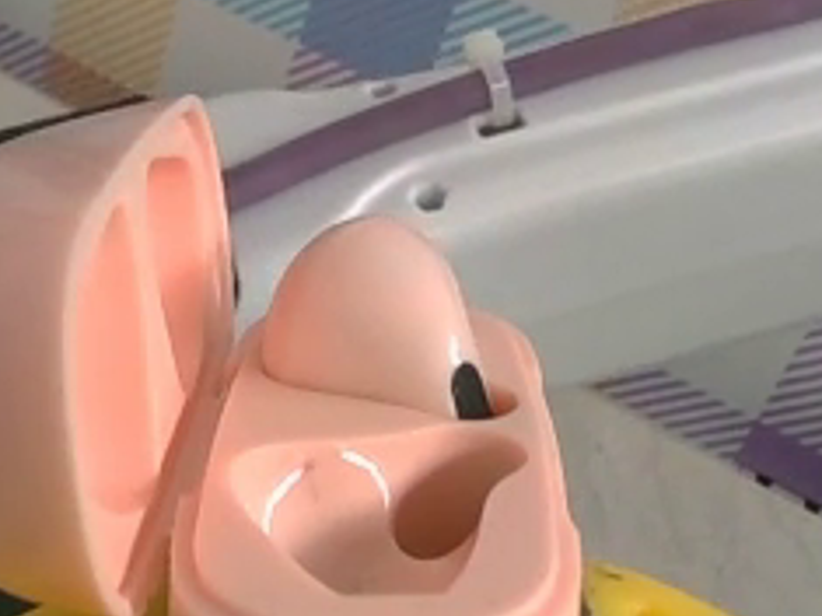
If this photo were flipped left to right, would the earbud seen at 365,316 appear to the left or right of the lid?
Left
If the arm carries something sideways from the lid to the earbud seen at 365,316, which direction does it move across the picture, right or left?
Right
